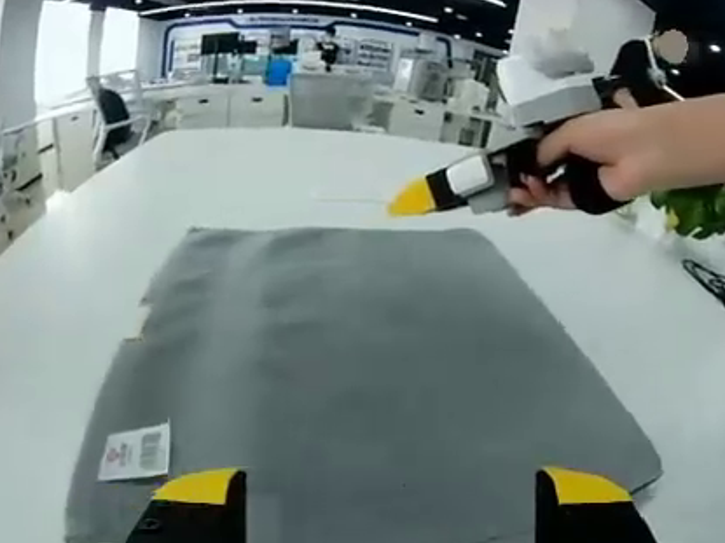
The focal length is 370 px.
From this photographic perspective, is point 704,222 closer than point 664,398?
No

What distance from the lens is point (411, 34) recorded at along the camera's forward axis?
5.405m

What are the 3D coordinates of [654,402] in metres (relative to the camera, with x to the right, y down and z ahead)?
(0.251, 0.109, 0.232)

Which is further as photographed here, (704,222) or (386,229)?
(704,222)

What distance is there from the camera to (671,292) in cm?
43.3

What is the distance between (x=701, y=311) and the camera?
397 mm

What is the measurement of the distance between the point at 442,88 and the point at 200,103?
2.240 metres

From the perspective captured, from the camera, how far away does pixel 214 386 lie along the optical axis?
216 millimetres

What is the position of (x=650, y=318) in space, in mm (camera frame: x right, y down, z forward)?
(354, 51, 353)

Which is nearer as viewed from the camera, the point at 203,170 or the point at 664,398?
the point at 664,398

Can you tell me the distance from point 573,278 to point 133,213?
22.98 inches

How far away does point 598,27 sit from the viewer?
2.370 m

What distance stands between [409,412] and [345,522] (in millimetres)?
83

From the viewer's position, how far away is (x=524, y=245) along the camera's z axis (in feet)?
1.563

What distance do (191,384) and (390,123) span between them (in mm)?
2725

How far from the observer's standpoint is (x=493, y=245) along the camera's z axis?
1.468 ft

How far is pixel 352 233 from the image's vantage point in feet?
1.389
